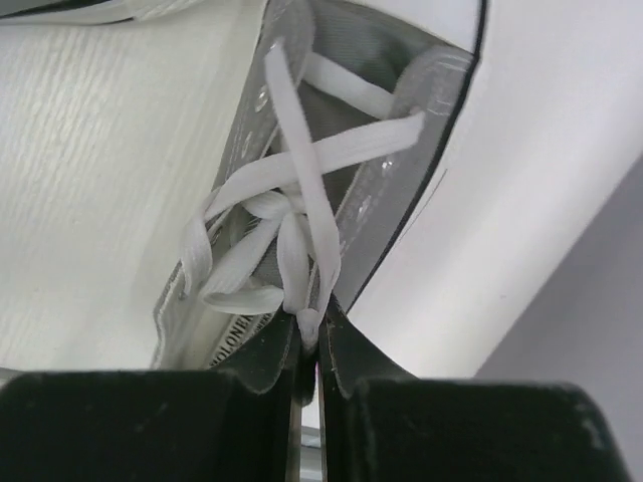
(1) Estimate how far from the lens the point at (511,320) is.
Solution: About 11.8 inches
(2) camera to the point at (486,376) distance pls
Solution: About 12.6 inches
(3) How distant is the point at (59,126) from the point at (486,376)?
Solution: About 13.0 inches
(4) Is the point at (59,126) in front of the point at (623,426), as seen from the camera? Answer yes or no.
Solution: Yes
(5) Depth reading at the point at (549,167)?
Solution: About 9.7 inches
